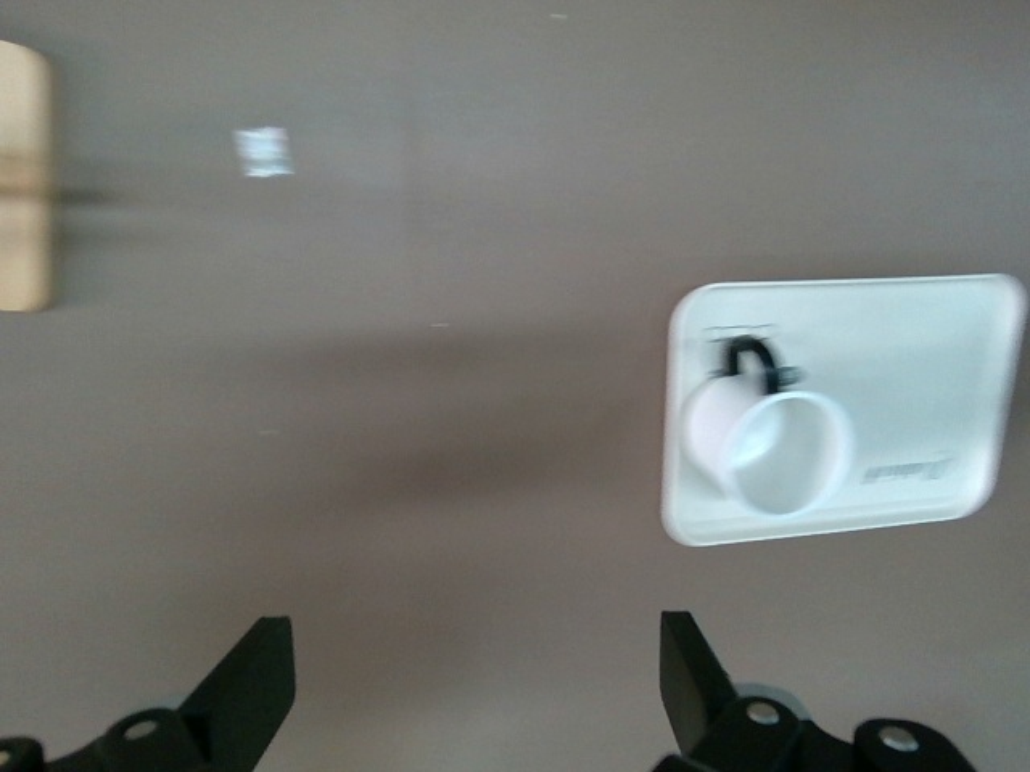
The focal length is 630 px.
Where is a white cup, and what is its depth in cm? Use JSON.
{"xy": [778, 451], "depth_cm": 50.1}
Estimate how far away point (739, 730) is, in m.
0.10
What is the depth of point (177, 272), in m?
0.42
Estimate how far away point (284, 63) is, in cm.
40.1
